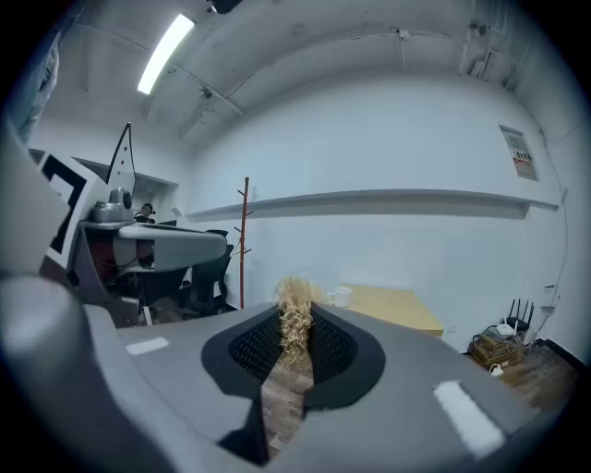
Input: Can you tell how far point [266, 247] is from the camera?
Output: 148.5 cm
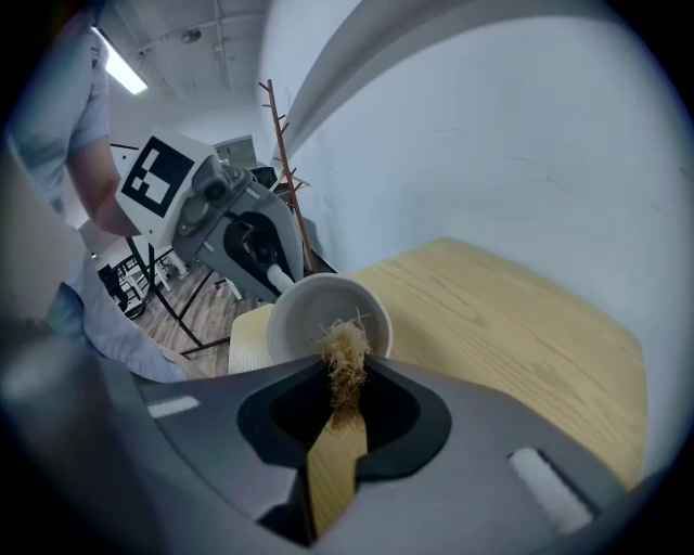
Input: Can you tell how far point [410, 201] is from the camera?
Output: 53.1 cm
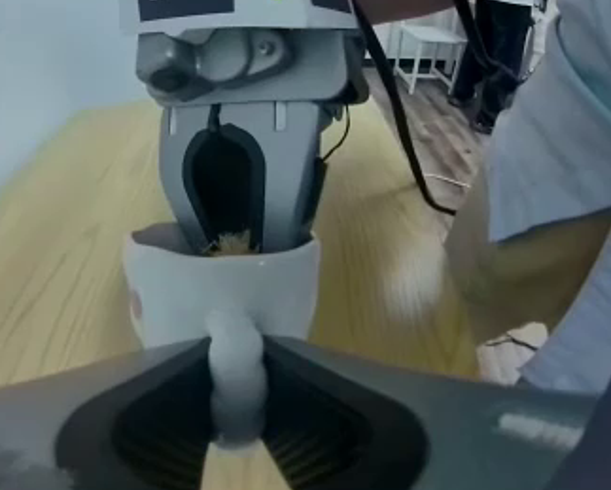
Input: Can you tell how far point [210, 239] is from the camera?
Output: 15.5 cm
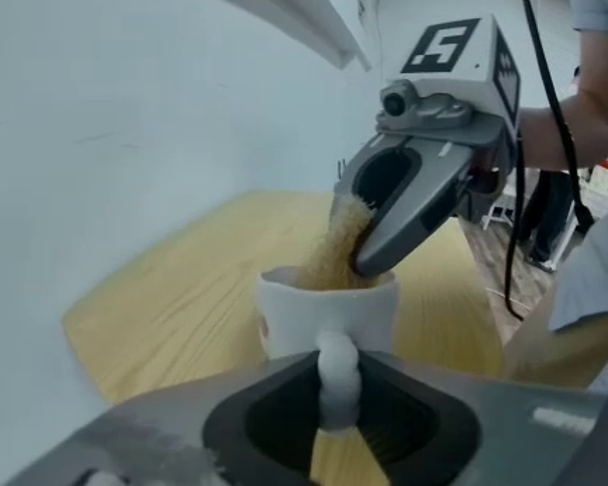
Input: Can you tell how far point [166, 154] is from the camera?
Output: 41.8 cm
